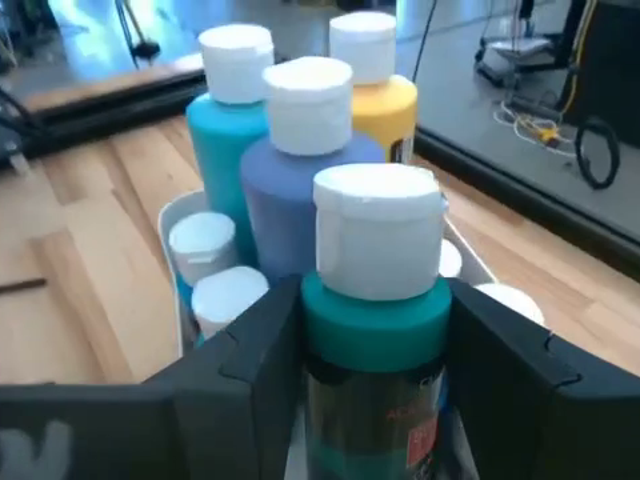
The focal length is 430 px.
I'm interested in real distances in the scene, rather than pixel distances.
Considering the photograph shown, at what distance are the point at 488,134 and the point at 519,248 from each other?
204.3 cm

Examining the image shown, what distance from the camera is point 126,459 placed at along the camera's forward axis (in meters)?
0.038

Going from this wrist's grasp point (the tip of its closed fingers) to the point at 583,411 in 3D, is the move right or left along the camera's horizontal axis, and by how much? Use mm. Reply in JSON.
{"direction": "right", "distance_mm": 17}

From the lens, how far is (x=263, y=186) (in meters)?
0.140

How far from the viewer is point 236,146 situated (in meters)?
0.167

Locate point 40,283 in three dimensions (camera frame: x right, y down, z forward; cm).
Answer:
(-19.2, 3.0, 30.5)

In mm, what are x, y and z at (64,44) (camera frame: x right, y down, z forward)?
(-1917, -1471, 3320)

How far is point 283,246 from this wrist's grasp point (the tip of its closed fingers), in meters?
0.053

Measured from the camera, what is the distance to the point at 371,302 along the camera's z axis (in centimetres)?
8.7

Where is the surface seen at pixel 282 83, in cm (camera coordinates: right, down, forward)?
(-1.1, -4.6, 12.7)

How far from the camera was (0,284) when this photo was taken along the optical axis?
1.009ft

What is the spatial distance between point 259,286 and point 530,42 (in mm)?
3120

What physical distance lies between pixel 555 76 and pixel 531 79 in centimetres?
15.2

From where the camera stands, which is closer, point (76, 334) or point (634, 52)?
point (76, 334)

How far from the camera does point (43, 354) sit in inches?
10.30

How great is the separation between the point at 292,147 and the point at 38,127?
0.410 metres

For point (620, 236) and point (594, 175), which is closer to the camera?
point (620, 236)

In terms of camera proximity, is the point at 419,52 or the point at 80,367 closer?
the point at 80,367

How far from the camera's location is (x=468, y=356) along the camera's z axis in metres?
0.084

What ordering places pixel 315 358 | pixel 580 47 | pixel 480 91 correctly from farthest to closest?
1. pixel 480 91
2. pixel 580 47
3. pixel 315 358

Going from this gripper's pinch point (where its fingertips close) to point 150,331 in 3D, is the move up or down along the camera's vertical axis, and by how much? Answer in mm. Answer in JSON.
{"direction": "down", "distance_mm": 37}

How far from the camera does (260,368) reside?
0.202 ft

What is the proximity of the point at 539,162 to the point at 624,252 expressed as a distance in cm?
186.4

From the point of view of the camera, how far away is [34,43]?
10.673ft

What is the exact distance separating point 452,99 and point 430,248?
2.647 metres

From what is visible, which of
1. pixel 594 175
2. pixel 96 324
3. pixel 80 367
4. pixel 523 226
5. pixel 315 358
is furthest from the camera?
pixel 594 175

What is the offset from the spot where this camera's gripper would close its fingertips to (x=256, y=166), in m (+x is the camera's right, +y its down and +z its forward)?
(-0.036, -0.043, 0.035)
